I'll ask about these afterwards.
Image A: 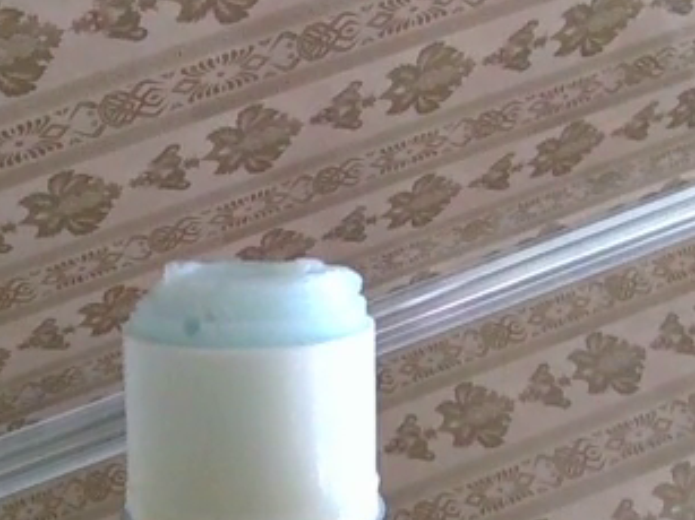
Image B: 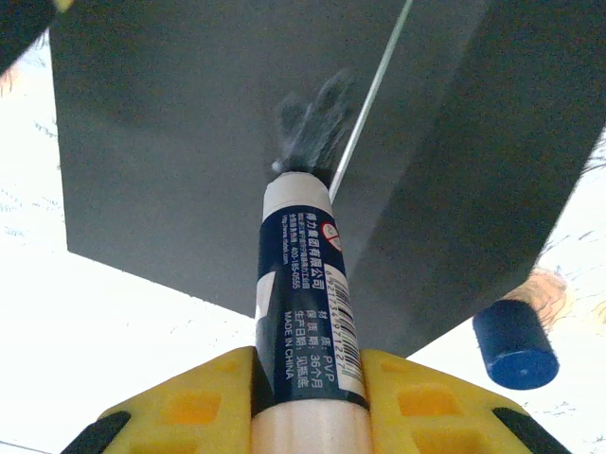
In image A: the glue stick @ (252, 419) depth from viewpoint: 2.9 in.
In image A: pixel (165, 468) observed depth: 2.9 in.
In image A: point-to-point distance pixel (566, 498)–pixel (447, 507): 4.1 in.
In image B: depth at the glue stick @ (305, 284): 3.5 in.
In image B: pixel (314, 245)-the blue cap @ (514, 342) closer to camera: Pixel (314, 245).
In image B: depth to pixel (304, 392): 2.8 in.
